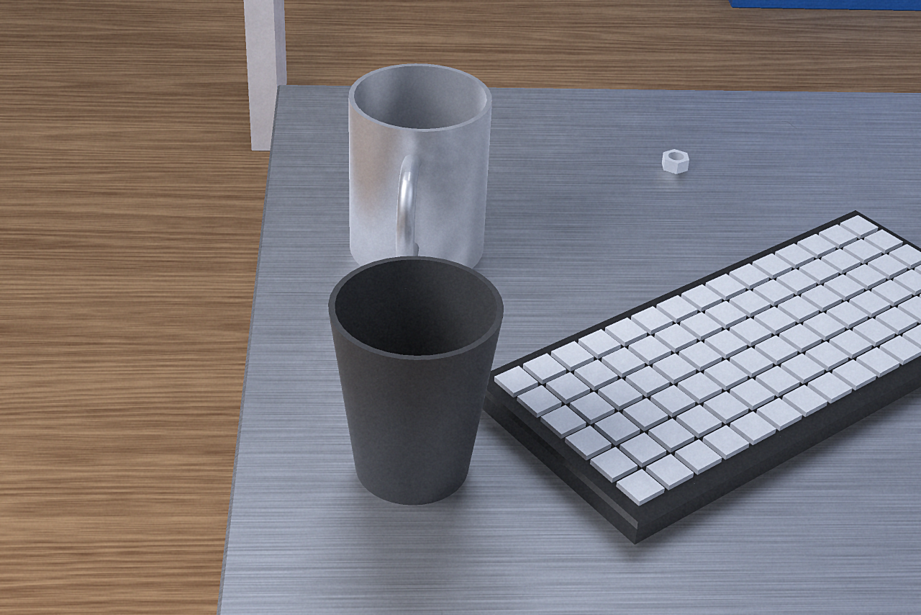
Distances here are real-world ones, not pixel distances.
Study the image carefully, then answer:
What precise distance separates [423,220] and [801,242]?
0.228m

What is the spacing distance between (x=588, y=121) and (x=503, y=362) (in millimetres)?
281

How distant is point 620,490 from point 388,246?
0.221 metres

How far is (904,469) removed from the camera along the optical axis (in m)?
0.720

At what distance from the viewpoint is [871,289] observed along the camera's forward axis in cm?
82.2

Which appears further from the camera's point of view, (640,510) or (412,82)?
(412,82)

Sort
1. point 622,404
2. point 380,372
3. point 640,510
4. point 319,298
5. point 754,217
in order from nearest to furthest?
point 380,372 < point 640,510 < point 622,404 < point 319,298 < point 754,217

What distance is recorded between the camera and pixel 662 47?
256.1 centimetres

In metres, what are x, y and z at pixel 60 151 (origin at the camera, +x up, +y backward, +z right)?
(0.237, -2.187, -0.610)

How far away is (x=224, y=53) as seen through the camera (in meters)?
2.473

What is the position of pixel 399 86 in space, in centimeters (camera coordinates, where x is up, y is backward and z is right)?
(13.0, -84.1, -3.6)

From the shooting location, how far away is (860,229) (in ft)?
2.847

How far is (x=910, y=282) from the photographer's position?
82.4 centimetres

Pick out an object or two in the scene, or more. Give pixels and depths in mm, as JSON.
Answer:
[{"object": "keyboard", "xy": [722, 374], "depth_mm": 749}, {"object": "nut", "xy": [675, 161], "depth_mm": 941}]

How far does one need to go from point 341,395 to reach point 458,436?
10.6 centimetres

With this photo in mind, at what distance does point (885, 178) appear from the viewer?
952mm

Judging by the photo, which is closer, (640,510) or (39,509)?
(640,510)

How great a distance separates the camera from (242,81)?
94.19 inches
